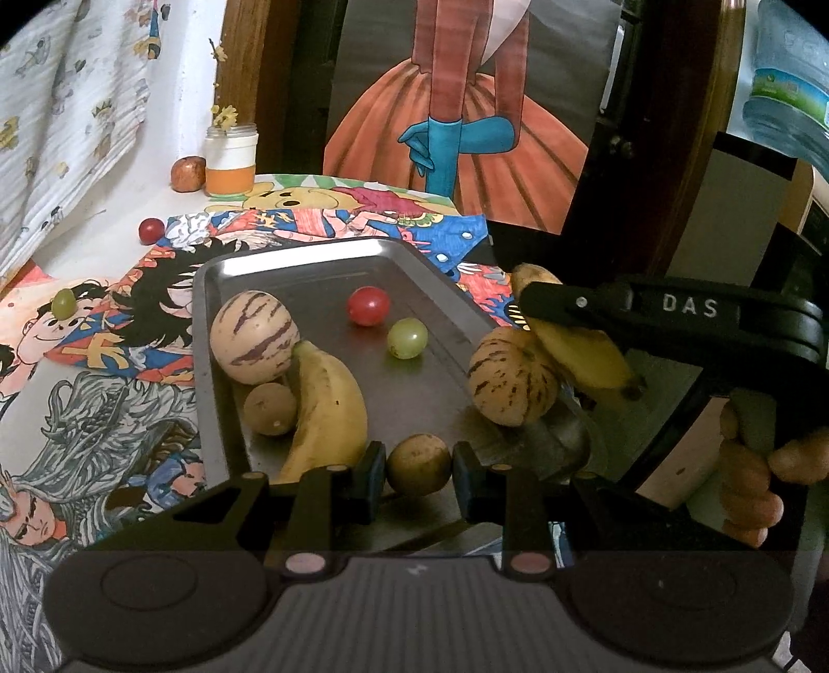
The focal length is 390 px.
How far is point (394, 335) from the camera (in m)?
0.247
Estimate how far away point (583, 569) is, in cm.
5.4
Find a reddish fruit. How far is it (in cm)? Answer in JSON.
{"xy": [187, 173], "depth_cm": 47.0}
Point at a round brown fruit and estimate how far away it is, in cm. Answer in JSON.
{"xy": [418, 464], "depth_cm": 13.5}
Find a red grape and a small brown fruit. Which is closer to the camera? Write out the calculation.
Red grape: pixel (368, 306), depth ~ 26.2 cm
Small brown fruit: pixel (270, 408), depth ~ 17.6 cm
Compare the depths: 17.6 < 26.2
Answer: small brown fruit
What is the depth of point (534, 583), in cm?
5.3
